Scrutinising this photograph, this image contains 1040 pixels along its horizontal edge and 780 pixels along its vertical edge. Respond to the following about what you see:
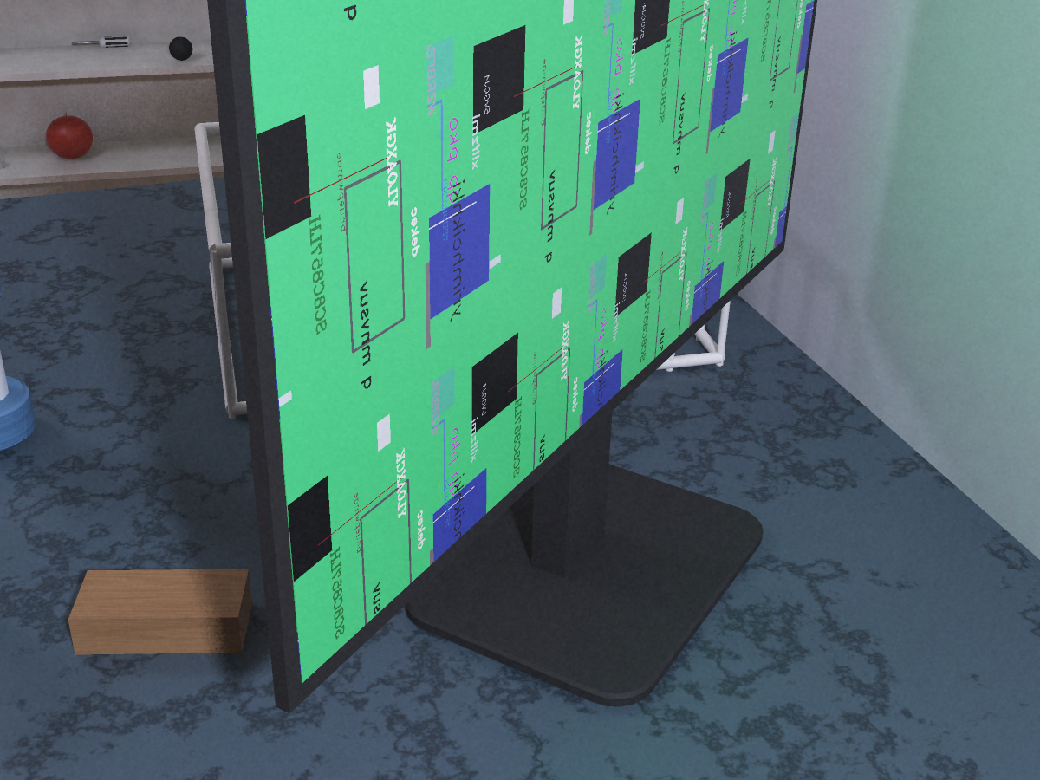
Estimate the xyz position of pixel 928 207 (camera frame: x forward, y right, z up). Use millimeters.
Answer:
(939, 296, 132)

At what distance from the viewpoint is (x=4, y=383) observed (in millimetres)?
969

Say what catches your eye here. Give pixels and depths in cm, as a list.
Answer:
- monitor (492, 310): 63.1 cm

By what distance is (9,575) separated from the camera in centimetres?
84.3

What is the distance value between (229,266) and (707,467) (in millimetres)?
535

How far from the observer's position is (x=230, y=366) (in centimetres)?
99.6

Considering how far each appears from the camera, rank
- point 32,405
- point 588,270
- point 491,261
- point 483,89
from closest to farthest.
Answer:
point 483,89 < point 491,261 < point 588,270 < point 32,405

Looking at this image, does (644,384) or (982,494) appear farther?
(644,384)

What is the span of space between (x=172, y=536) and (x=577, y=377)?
1.058 feet

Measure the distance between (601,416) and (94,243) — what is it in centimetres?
71.9

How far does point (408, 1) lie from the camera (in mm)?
502

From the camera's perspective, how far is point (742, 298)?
122.7 centimetres

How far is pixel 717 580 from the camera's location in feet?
2.75

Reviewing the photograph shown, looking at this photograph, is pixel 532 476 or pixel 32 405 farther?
pixel 32 405

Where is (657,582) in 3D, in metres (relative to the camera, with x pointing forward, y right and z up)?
(0.836, 0.089, -0.124)

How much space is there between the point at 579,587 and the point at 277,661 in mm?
306

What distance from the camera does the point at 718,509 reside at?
35.77 inches

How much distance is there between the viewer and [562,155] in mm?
650
